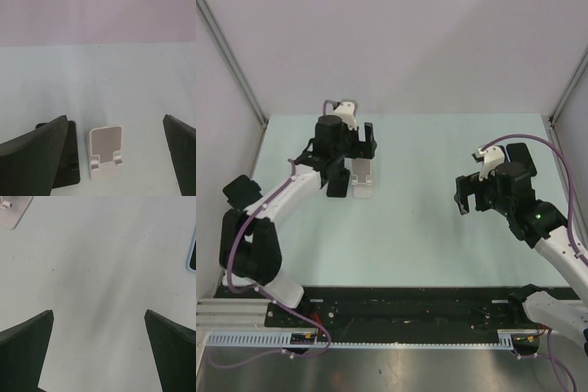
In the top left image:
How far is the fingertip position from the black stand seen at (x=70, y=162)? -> ~21.7 cm
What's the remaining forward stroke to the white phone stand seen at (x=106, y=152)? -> ~4.4 cm
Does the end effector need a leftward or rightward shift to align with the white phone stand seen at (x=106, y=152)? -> Left
